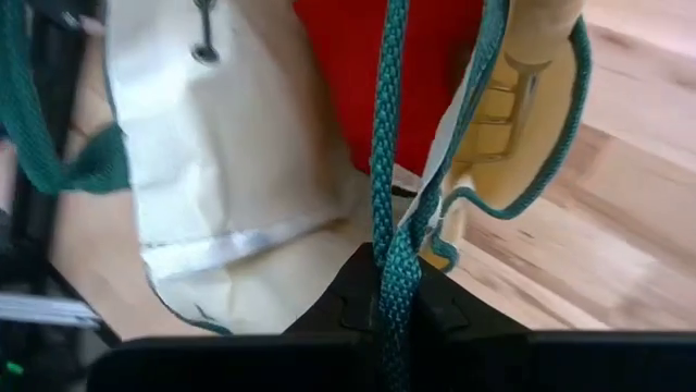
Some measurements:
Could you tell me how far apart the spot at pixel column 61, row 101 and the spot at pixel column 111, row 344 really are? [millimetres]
286 mm.

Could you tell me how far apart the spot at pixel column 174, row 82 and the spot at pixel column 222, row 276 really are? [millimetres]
79 mm.

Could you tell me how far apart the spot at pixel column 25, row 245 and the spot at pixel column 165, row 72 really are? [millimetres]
481 mm.

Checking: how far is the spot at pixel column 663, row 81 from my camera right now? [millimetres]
167 mm.

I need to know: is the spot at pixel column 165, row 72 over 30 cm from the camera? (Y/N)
N.

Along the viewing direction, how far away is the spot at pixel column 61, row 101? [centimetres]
38.1 cm.

